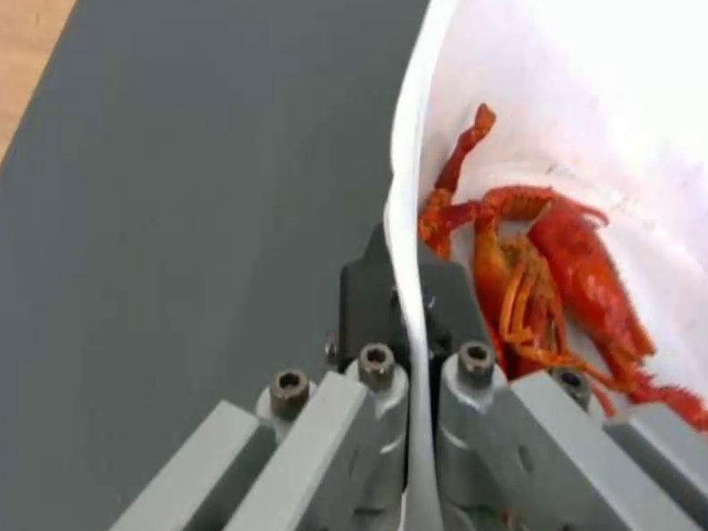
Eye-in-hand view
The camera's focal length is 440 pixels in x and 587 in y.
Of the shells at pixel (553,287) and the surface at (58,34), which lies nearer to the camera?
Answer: shells at pixel (553,287)
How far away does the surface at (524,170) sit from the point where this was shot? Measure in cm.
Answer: 21.2
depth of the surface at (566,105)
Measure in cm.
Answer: 20.1
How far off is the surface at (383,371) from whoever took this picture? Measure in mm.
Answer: 98
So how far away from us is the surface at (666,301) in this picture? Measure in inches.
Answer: 8.2
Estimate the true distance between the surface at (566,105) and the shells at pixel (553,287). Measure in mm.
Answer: 69
